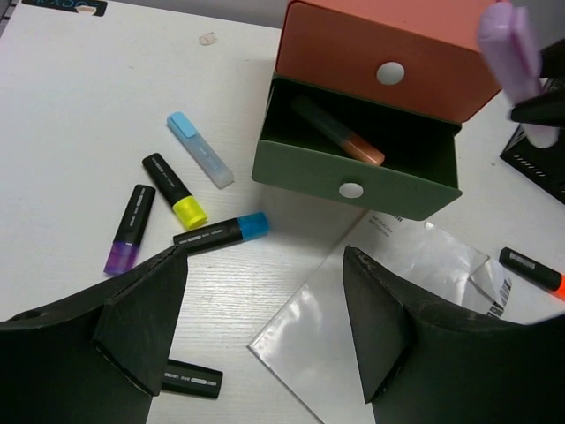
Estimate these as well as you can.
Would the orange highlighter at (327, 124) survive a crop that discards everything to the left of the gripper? Yes
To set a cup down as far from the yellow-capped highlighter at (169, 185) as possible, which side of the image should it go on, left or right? Right
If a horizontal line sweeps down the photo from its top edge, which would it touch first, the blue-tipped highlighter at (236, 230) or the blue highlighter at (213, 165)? The blue highlighter
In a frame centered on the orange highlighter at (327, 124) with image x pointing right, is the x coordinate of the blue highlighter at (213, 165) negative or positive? Negative
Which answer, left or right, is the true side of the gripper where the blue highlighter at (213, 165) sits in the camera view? Left
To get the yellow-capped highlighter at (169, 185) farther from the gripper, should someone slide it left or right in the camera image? Left
